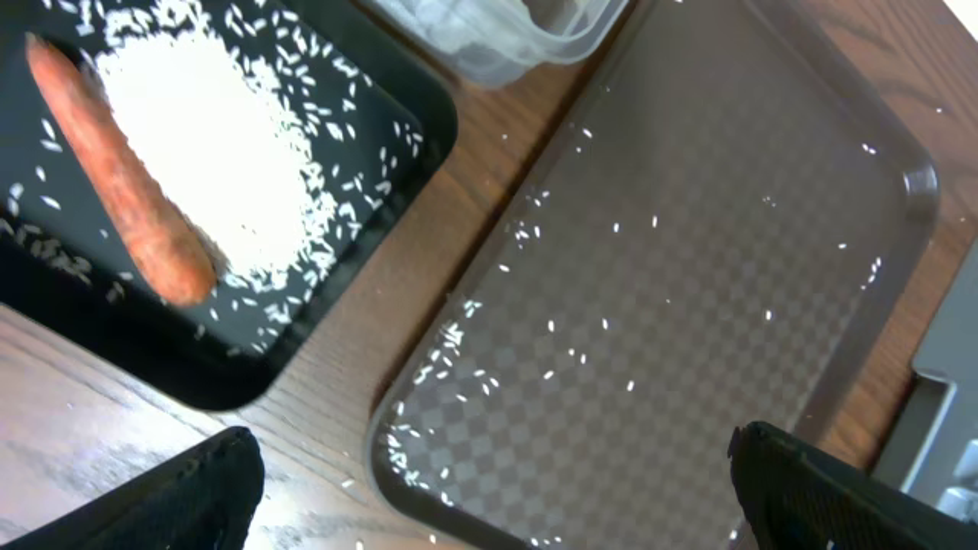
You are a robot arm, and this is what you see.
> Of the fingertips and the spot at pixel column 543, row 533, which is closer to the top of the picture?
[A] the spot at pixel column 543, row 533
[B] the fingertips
B
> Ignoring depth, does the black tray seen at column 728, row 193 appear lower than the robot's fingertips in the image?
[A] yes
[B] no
B
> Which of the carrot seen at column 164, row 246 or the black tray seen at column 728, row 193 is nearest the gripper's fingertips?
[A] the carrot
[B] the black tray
A
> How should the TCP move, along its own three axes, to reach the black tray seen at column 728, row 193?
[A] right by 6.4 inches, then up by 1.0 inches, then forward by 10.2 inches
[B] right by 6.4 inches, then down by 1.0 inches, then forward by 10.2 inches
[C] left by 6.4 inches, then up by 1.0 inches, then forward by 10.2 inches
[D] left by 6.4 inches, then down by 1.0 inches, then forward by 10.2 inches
B
